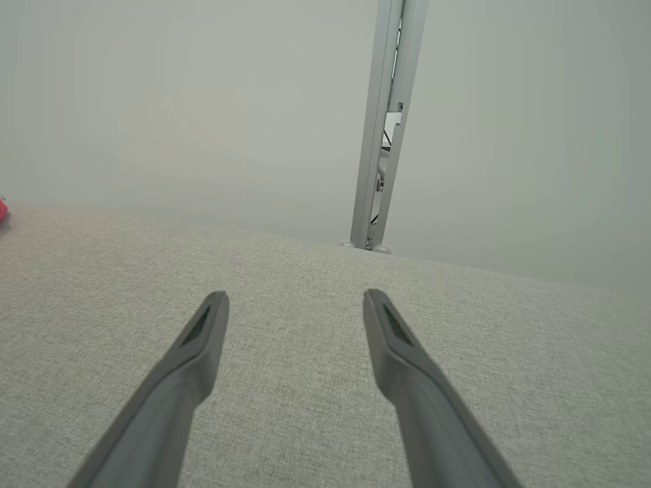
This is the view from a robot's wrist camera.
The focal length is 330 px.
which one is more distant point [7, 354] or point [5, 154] Point [5, 154]
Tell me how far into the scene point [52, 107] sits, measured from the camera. 711 millimeters
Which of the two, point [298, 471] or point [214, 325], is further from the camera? Point [298, 471]
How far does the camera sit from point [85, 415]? 161 millimeters
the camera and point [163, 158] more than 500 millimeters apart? Yes
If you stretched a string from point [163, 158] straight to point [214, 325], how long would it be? 739 millimeters
